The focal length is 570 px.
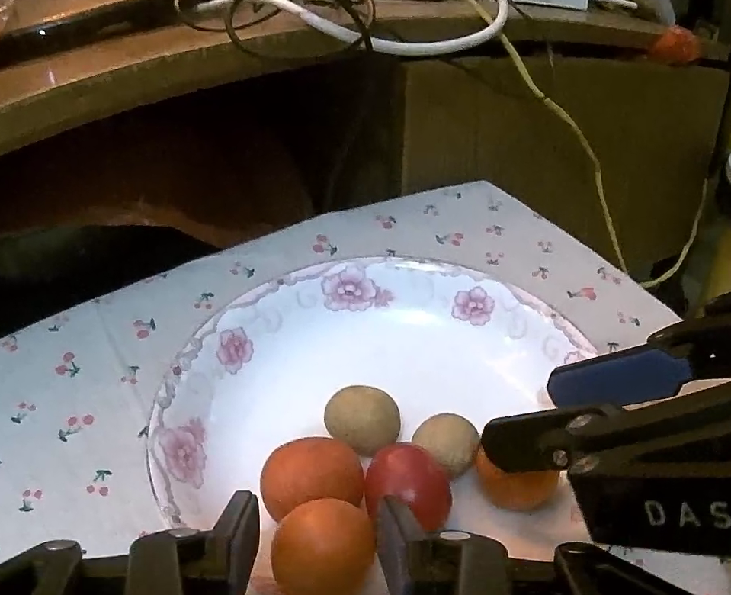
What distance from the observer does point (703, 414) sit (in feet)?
0.36

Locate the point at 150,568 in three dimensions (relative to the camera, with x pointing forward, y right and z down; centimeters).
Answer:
(8.1, -3.5, 4.4)

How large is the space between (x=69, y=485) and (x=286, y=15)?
0.28 m

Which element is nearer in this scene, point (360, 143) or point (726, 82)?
point (360, 143)

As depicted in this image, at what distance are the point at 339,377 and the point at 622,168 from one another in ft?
1.23

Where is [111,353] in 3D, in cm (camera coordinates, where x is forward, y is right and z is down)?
(27.0, -13.0, 2.7)

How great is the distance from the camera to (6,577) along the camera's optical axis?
7.0cm

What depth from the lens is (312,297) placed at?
0.27 metres

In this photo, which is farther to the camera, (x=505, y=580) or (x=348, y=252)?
(x=348, y=252)

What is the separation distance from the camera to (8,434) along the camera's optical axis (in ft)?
0.74

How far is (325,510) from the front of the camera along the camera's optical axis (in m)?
0.15

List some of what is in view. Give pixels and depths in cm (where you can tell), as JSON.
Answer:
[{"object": "white floral plate", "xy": [389, 334], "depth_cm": 26.8}, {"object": "red tomato", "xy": [408, 484]}]

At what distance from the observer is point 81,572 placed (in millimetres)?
79

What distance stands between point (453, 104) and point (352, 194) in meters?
0.11

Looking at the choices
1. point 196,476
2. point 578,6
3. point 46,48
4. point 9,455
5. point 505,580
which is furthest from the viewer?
point 578,6

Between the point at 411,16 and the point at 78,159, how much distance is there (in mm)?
236

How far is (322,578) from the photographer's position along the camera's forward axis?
143 mm

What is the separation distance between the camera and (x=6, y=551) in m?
0.18
